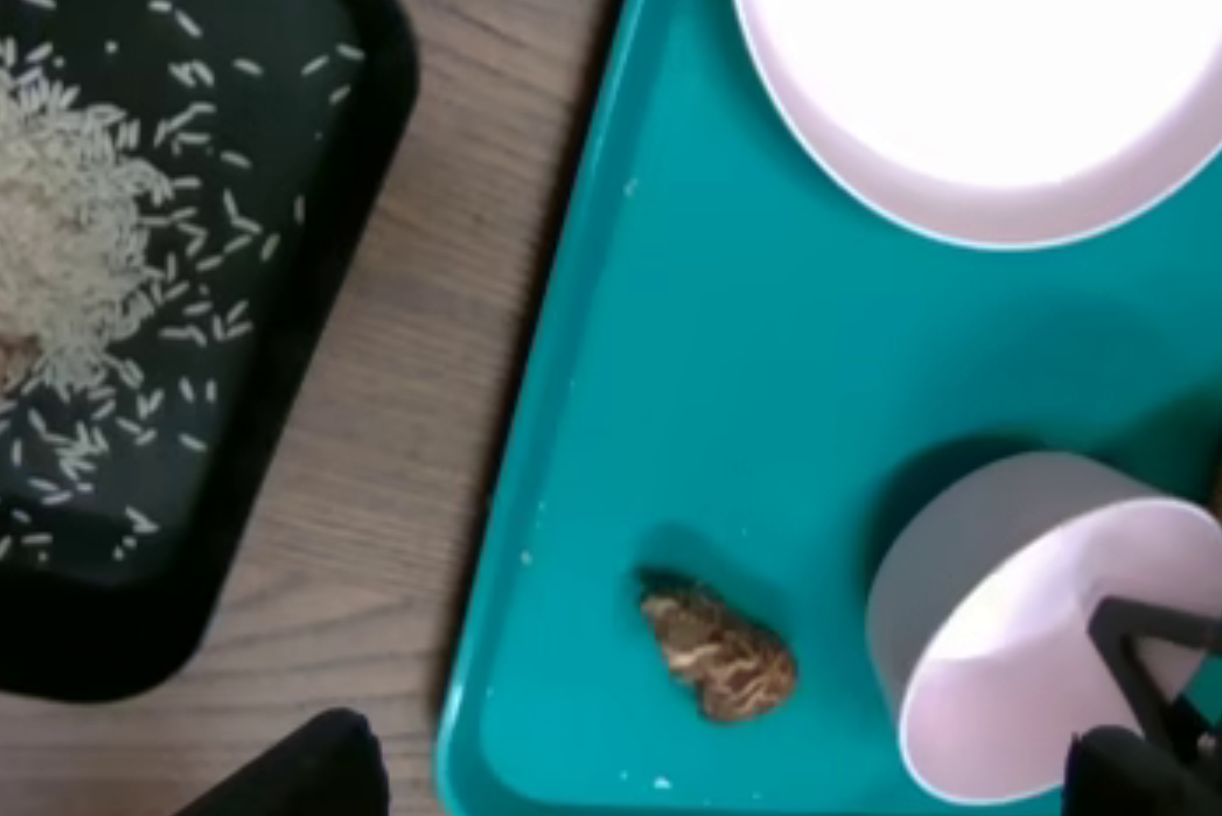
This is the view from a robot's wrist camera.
what depth is the brown food scrap at (730, 656) at
Give it in metres. Roughly is fine. roughly 0.34 m
Quick question, how long is the brown food scrap at (730, 656)? Give it in metres. Roughly is fine. roughly 0.05 m
Quick check: how far is the black tray at (68, 625) from the teal tray at (789, 358)? Give it in metres. Roughly is fine. roughly 0.21 m
